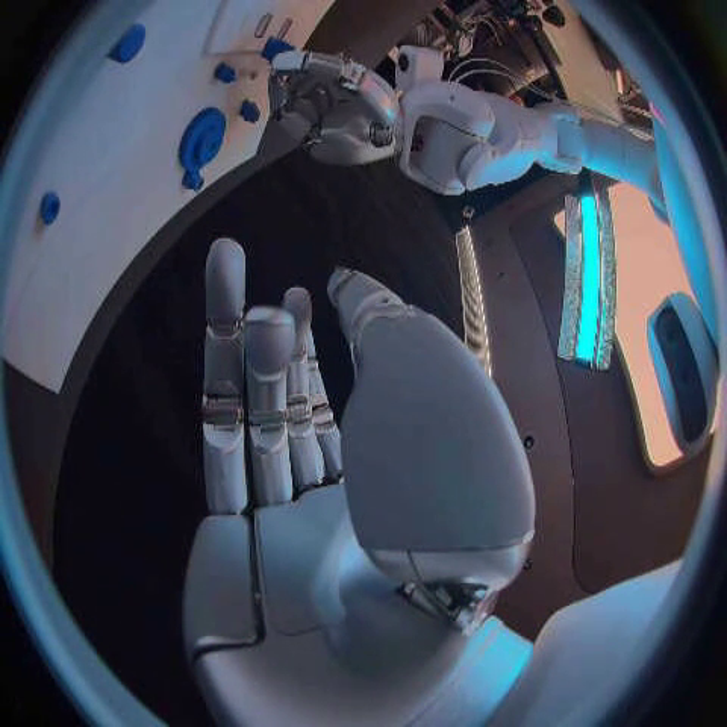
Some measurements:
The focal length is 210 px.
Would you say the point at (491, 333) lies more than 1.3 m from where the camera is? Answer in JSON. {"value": true}
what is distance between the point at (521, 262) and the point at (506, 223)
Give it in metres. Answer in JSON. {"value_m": 0.55}
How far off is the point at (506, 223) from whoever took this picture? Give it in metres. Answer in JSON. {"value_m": 1.74}
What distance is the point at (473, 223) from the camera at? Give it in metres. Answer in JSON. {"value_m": 2.19}
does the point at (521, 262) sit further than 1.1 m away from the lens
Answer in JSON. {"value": true}
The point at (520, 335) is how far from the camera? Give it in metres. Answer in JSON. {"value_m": 1.39}
